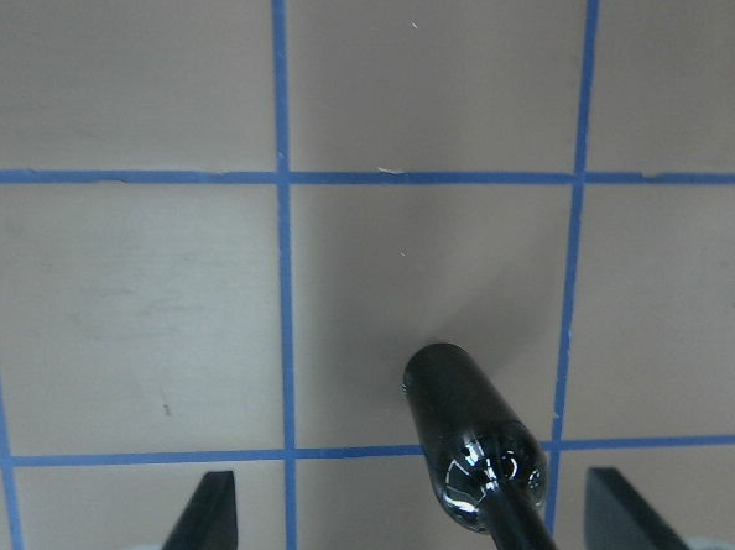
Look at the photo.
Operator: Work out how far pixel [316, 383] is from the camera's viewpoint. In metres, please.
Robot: 0.498 m, roughly.
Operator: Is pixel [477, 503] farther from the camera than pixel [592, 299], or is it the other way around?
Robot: Probably pixel [592, 299].
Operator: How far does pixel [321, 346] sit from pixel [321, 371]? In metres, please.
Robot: It's about 0.022 m.
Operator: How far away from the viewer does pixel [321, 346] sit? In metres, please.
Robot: 0.492 m, roughly.
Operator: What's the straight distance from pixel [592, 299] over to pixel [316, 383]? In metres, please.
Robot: Roughly 0.249 m in a straight line.
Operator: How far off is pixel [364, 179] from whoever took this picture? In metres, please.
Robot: About 0.469 m.
